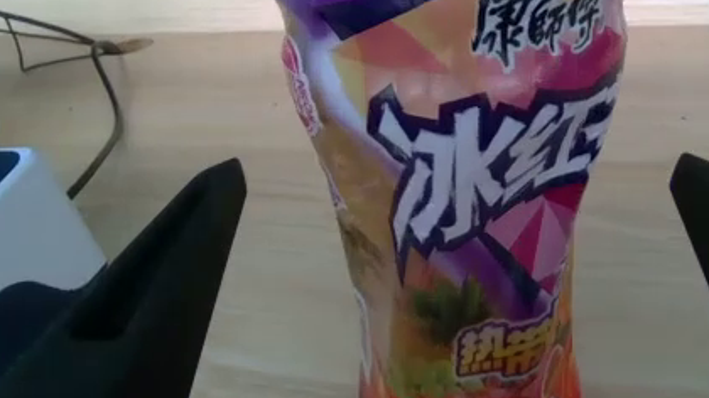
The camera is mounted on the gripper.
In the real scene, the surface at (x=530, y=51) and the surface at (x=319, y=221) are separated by 8.4 inches, point to point.
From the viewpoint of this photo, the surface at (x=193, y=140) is 15.2 inches away.
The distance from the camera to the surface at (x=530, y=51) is 2.9 inches.
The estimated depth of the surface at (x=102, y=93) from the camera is 19.2 inches.
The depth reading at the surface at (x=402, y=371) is 4.8 inches.
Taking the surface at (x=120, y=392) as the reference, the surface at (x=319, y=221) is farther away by 8.2 inches.
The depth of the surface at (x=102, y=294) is 3.4 inches.
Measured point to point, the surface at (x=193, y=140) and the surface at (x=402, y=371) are 11.8 inches apart.
